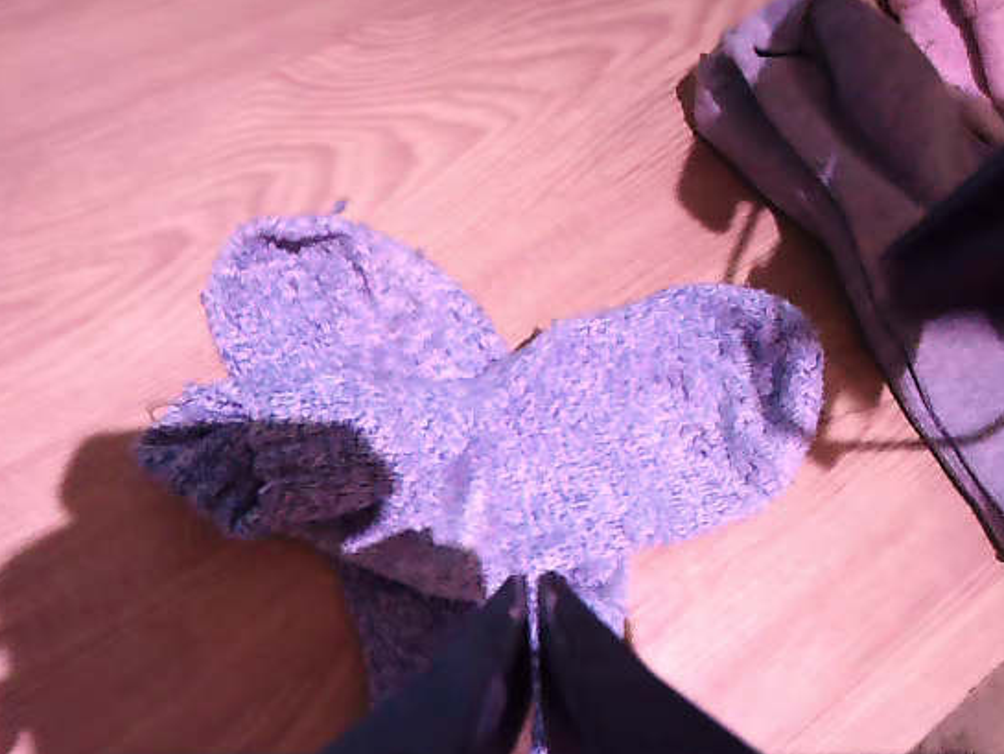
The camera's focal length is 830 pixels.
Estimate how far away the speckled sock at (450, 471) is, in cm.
26.6
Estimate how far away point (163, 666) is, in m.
0.243
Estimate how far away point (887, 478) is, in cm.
31.1
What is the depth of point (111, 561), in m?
0.250
